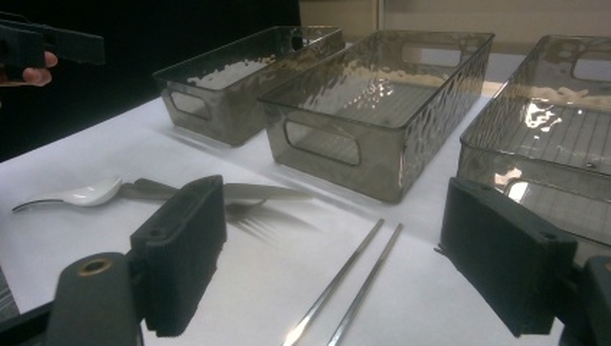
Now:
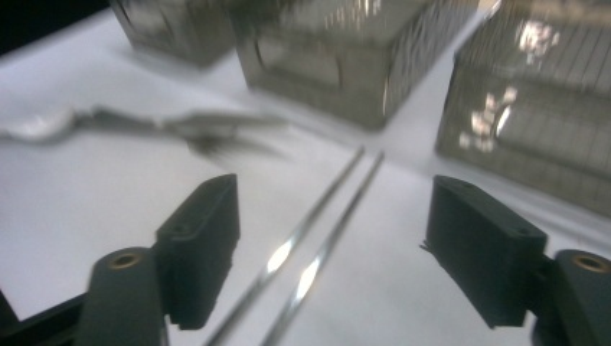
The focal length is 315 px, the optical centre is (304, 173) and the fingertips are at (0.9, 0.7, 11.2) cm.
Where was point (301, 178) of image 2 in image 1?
[325, 247]
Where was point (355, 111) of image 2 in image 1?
[373, 185]
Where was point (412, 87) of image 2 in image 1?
[426, 163]
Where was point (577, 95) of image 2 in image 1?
[580, 172]
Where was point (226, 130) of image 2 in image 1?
[255, 202]
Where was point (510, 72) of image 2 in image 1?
[513, 151]
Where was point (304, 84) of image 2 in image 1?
[326, 161]
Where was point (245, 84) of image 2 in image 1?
[273, 160]
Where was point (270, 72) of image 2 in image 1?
[295, 151]
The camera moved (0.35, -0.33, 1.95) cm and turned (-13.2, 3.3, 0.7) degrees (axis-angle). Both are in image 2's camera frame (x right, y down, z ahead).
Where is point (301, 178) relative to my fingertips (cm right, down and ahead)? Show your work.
In image 1: (325, 247)
Lens distortion: small
Corrected for the turn = (325, 247) rotated by (13.2, -3.3, -0.7) degrees = (307, 173)
Shift in x = 307 - 301 = 6 px, too small to triangulate
Depth ≈ 23.4 cm
Right of the camera = (x - centre x) × depth / focal length = (301 - 304) × 23.4 / 315 = -0.2 cm
Down from the camera = (y - centre y) × depth / focal length = (178 - 173) × 23.4 / 315 = 0.4 cm
From the fingertips = (right, down, depth) - fingertips = (-0.2, 0.4, 23.4) - (0.9, 0.7, 11.2) = (-1.1, -0.3, 12.2) cm
Between the fingers? no
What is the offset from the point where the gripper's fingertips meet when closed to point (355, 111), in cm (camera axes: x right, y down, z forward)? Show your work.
In image 1: (373, 185)
Lens distortion: small
Corrected for the turn = (373, 185) rotated by (13.2, -3.3, -0.7) degrees = (355, 111)
Shift in x = 355 - 355 = 0 px, too small to triangulate
Depth ≈ 24.9 cm
Right of the camera = (x - centre x) × depth / focal length = (355 - 304) × 24.9 / 315 = 4.0 cm
Down from the camera = (y - centre y) × depth / focal length = (111 - 173) × 24.9 / 315 = -4.9 cm
From the fingertips = (right, down, depth) - fingertips = (4.0, -4.9, 24.9) - (0.9, 0.7, 11.2) = (3.1, -5.6, 13.7) cm
Between the fingers? no
